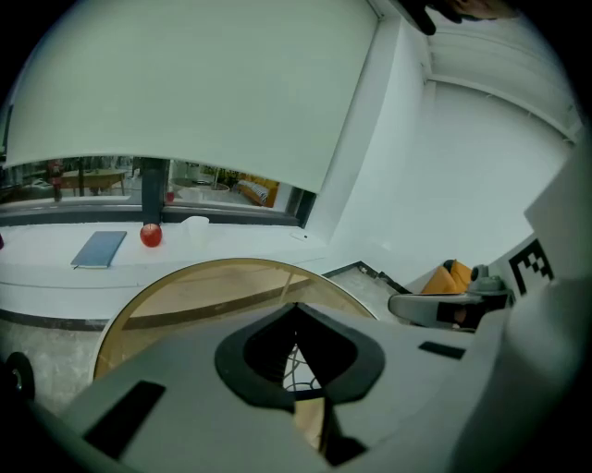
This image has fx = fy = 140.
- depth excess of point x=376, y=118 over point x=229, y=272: 23.5 cm
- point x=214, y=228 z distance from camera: 61.7 cm
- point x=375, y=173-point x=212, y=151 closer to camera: Point x=212, y=151
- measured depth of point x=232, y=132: 43.4 cm
